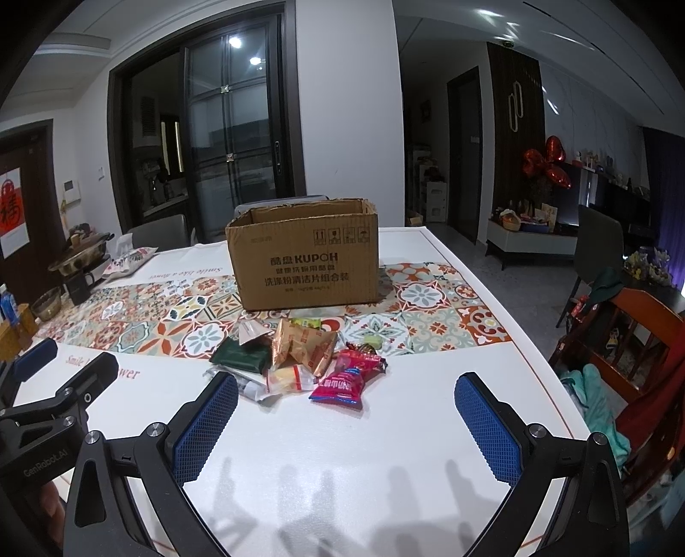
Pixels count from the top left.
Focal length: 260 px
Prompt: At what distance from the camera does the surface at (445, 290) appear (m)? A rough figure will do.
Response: It's 0.5m away.

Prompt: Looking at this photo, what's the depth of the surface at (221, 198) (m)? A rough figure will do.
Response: Around 1.6m.

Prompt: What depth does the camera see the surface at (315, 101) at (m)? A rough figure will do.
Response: I'd say 1.2m.

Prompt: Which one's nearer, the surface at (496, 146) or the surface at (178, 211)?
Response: The surface at (496, 146) is nearer the lens.

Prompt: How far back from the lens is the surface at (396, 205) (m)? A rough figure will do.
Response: 1.6m or so.

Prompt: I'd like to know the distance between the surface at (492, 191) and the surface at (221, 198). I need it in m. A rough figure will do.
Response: Approximately 2.4m.

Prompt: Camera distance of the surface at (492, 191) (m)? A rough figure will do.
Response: Looks like 2.2m.

